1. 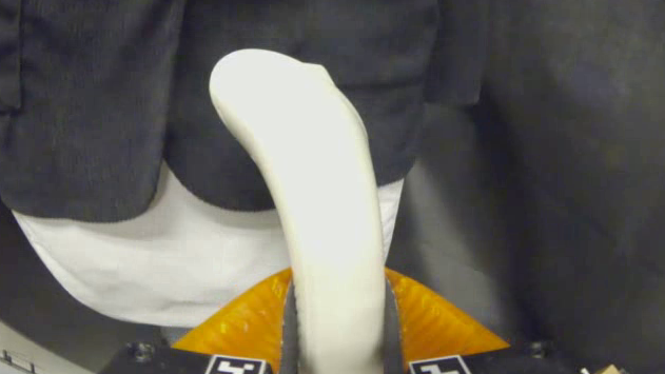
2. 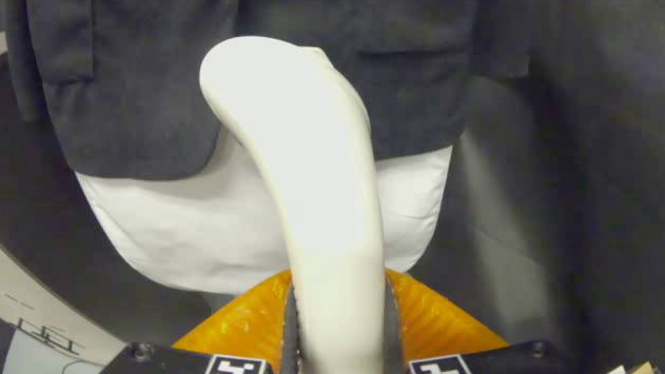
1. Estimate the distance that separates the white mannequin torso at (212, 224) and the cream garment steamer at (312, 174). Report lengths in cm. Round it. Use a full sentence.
The distance separating the white mannequin torso at (212, 224) and the cream garment steamer at (312, 174) is roughly 11 cm.
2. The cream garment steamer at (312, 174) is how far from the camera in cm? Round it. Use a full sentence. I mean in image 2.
The estimated depth of the cream garment steamer at (312, 174) from the camera is 11 cm.
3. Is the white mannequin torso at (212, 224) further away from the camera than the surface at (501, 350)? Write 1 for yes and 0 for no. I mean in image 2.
1
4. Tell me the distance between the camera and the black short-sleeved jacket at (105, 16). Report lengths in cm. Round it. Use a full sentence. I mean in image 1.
The distance between the lens and the black short-sleeved jacket at (105, 16) is 11 cm.
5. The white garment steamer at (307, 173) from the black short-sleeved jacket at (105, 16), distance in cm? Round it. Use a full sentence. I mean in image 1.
A straight line from the white garment steamer at (307, 173) to the black short-sleeved jacket at (105, 16) would be 12 cm long.
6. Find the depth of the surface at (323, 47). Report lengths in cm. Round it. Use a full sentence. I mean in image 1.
The distance between the lens and the surface at (323, 47) is 15 cm.
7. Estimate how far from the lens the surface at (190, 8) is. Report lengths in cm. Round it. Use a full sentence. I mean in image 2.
By my estimate, the surface at (190, 8) is 12 cm from the camera.
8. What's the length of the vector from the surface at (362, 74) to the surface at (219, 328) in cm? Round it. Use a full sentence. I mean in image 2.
In the real scene, the surface at (362, 74) and the surface at (219, 328) are separated by 14 cm, point to point.
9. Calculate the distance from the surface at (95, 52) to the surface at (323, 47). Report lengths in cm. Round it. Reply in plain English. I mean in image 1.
Straight-line distance, the surface at (95, 52) to the surface at (323, 47): 11 cm.
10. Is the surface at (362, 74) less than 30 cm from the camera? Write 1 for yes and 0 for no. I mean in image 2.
1
